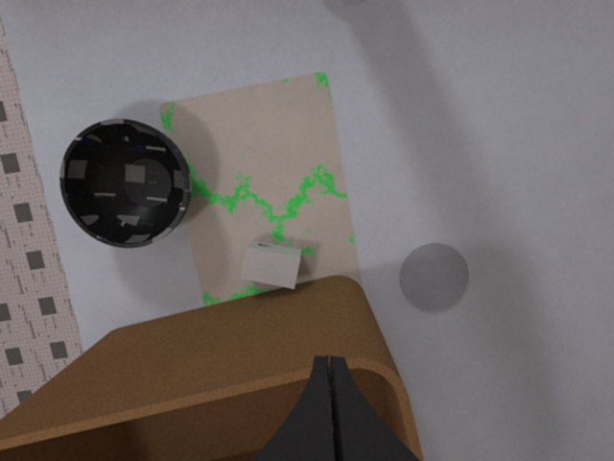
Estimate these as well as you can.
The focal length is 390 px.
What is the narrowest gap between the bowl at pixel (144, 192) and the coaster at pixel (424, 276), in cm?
26.7
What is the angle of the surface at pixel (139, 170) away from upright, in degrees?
90
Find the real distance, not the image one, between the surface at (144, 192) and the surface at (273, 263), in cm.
18.5
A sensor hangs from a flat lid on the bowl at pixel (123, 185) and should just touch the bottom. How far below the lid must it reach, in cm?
6.0
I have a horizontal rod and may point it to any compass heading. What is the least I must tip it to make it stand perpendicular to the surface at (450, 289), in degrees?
90
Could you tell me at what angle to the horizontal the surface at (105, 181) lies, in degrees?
43
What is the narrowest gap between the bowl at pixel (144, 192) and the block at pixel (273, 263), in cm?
7.7
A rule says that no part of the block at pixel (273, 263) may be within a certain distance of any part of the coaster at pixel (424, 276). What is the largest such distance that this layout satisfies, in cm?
12.7
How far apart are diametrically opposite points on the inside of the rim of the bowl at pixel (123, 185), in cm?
12.8
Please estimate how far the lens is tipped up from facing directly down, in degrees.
9
